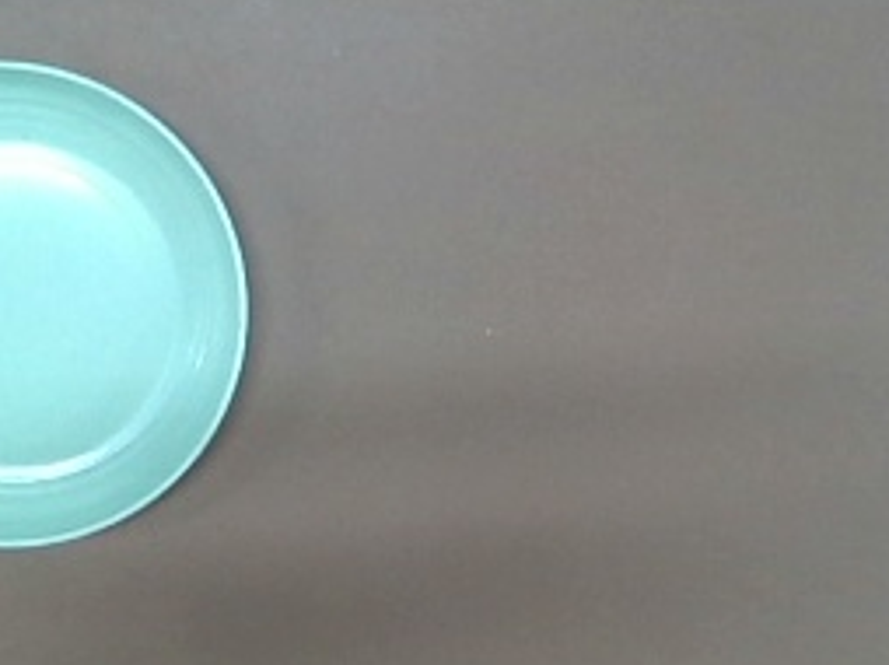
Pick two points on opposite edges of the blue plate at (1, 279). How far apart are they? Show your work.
Real size ≈ 19.6 cm
Opposite edges: (1, 64), (1, 544)
Size in pixels = 544 - 64 = 480 px
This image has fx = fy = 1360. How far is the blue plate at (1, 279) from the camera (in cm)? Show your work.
Distance = focal length × real size / size in pixels = 1360 × 19.6 / 480 = 55.5 cm
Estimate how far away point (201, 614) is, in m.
0.59
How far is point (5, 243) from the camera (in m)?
0.56
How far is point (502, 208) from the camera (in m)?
0.57
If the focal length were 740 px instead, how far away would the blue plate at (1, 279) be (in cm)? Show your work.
Distance = focal length × real size / size in pixels = 740 × 19.6 / 480 = 30.2 cm
